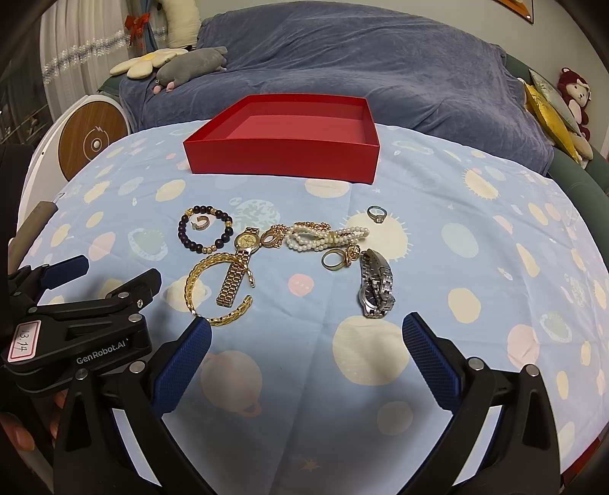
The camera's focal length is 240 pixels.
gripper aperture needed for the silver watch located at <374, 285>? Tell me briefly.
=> Somewhere near 25 mm.
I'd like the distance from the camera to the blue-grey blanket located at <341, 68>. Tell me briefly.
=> Looks like 881 mm.
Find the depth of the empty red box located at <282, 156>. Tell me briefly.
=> Close to 252 mm.
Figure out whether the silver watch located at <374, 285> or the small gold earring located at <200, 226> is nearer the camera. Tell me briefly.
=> Should be the silver watch.
